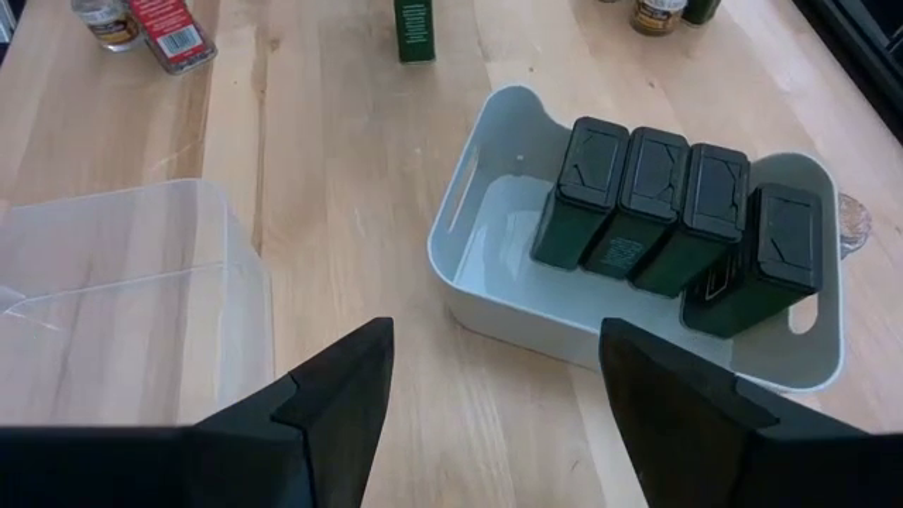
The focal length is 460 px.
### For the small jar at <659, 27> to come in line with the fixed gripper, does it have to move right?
no

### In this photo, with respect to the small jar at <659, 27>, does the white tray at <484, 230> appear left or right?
left

